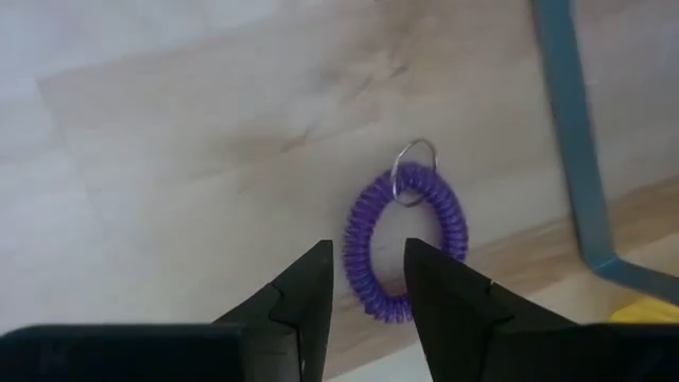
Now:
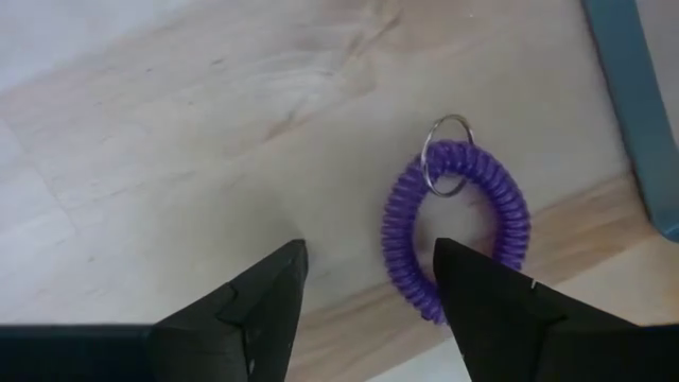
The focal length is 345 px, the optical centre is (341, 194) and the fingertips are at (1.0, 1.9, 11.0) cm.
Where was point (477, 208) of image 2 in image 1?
[427, 225]
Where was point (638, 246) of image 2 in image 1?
[571, 278]
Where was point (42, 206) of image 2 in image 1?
[69, 187]
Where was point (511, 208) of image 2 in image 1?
[455, 229]
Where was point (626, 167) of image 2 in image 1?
[567, 212]
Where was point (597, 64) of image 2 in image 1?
[552, 125]
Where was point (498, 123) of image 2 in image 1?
[461, 159]
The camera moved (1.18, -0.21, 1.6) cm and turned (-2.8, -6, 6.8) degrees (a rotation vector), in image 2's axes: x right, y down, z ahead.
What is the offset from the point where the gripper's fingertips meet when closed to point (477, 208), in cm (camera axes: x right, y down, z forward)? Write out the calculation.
Same point in image 1: (427, 225)
Lens distortion: too large to triangulate
Estimated depth: about 10.8 cm
Right of the camera = (x - centre x) * depth / focal length = (477 - 341) * 10.8 / 345 = 4.3 cm
Down from the camera = (y - centre y) * depth / focal length = (208 - 194) * 10.8 / 345 = 0.4 cm
From the fingertips = (right, down, depth) - fingertips = (4.3, 0.4, 10.8) - (1.0, 1.9, 11.0) = (3.3, -1.5, -0.2) cm
Is that point where the fingertips would close? maybe
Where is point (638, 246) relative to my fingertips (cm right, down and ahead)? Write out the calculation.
Same point in image 1: (571, 278)
Lens distortion: small
Without the rotation = (571, 278) rotated by (2.8, 6, -6.8) degrees = (633, 235)
Parallax in y = 235 - 246 = -11 px
Pixels from centre = 235 - 194 = 41 px
Depth = (focal length * move down - pixels from centre * move ahead) / parallax = (345 * (-0.21) - 41 * 1.6) / (-11) = (-72.45 - 65.6) / (-11) = -138.05 / (-11) = 12.6 cm
Right of the camera = (x - centre x) * depth / focal length = (638 - 341) * 12.6 / 345 = 10.8 cm
Down from the camera = (y - centre y) * depth / focal length = (246 - 194) * 12.6 / 345 = 1.9 cm
From the fingertips = (right, down, depth) - fingertips = (10.8, 1.9, 12.6) - (1.0, 1.9, 11.0) = (9.8, 0.0, 1.6) cm
Is that point where the fingertips would close? no
